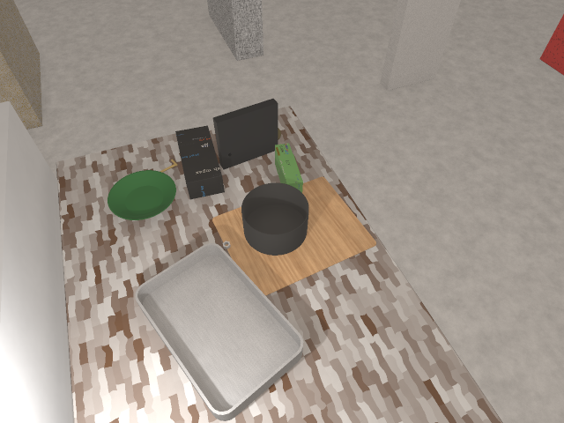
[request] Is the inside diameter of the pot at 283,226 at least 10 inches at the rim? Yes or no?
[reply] No.
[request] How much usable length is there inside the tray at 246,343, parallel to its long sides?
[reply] 12 inches.
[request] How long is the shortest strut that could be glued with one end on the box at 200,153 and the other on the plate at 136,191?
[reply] 1 inch.
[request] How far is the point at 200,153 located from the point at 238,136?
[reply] 4 inches.
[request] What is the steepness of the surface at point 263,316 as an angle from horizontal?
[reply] 0 deg.
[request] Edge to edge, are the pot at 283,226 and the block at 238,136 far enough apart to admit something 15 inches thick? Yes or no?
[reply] No.
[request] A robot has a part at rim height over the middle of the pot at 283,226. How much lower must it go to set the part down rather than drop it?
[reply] 3 inches.
